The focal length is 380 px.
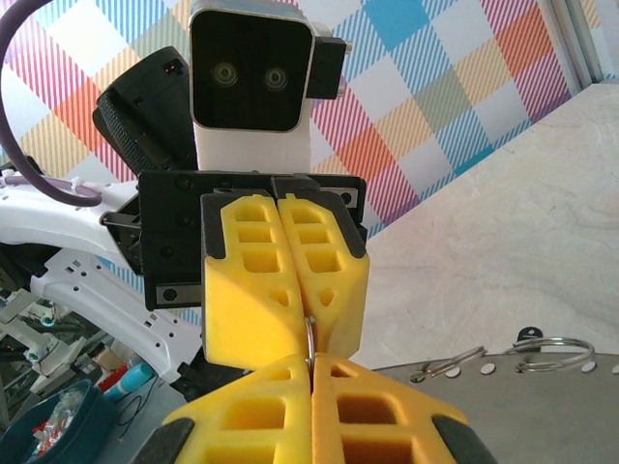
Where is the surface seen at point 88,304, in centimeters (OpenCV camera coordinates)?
(-23.7, 7.7, 41.3)

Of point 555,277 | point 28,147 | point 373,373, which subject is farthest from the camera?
point 28,147

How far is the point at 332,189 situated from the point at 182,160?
0.294 feet

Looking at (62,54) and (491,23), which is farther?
(491,23)

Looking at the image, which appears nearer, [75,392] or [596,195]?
[596,195]

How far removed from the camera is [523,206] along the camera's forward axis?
0.533 m

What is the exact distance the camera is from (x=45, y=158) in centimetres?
65.9

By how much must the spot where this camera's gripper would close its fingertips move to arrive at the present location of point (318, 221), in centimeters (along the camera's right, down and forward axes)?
(0.3, -3.9, 4.3)

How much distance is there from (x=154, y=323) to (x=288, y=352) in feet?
1.290

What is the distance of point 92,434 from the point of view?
709 mm

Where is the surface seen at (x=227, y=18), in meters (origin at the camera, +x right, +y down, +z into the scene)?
(-0.025, -0.070, 0.122)

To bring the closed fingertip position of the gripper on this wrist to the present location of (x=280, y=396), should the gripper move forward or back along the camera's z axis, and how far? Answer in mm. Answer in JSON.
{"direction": "back", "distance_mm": 22}

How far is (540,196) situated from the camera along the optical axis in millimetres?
527

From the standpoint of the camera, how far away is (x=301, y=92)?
14.3 centimetres

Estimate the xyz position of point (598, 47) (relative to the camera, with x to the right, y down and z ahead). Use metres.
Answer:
(0.515, -0.326, 0.662)

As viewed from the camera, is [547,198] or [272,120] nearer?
[272,120]

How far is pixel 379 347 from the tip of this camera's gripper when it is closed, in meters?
0.429

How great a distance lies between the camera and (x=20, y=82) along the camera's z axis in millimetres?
612

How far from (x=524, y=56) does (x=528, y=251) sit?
43.7cm

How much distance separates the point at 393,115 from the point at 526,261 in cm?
36.8

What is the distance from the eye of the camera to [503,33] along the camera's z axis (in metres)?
0.673

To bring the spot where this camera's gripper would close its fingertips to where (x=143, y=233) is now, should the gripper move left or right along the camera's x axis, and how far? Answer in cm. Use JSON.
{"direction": "left", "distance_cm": 6.6}

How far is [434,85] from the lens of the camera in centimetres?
69.2

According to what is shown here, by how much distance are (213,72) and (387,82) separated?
24.16 inches

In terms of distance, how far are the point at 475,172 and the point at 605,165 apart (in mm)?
204

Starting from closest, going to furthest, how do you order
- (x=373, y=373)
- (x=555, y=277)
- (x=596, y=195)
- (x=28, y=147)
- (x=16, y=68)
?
(x=373, y=373) → (x=555, y=277) → (x=596, y=195) → (x=16, y=68) → (x=28, y=147)

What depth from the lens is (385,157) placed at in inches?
28.74
